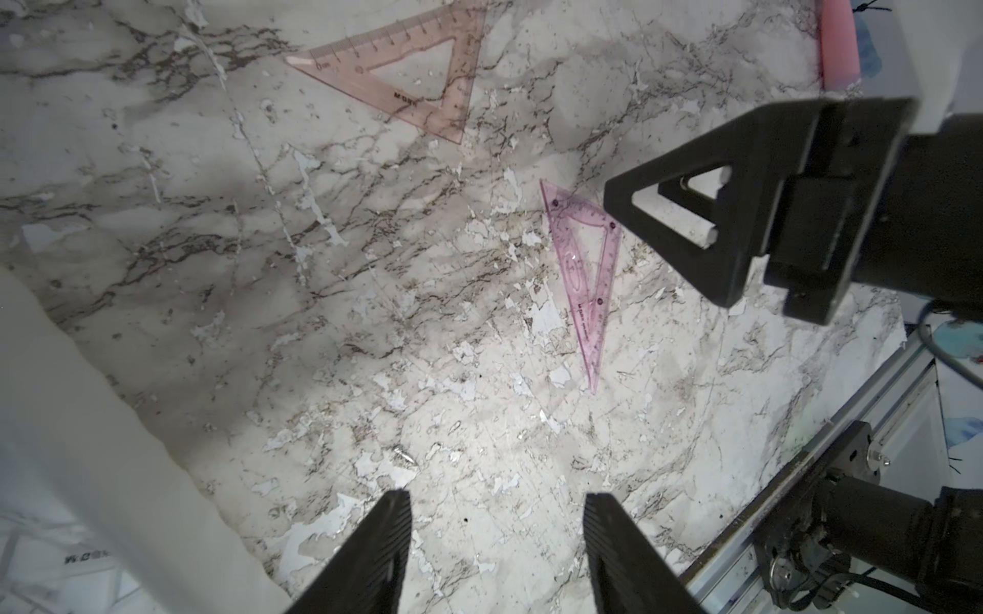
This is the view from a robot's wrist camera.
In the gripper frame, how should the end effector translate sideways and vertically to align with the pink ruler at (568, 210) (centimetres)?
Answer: right: 4.7 centimetres / up: 4.3 centimetres
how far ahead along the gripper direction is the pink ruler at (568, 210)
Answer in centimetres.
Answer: about 16.5 centimetres
